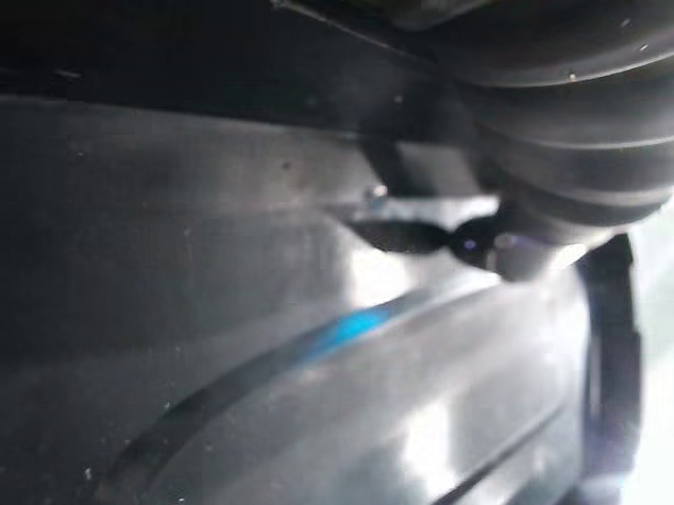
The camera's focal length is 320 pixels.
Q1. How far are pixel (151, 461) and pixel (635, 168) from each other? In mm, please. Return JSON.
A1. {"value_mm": 247}

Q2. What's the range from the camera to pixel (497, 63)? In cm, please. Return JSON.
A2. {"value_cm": 9.7}

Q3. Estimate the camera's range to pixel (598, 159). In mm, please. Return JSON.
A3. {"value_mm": 89}

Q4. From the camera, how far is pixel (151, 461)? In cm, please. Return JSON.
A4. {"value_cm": 17.9}

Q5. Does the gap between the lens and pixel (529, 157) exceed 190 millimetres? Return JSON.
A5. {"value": false}

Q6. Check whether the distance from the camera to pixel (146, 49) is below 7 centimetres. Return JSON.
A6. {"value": false}

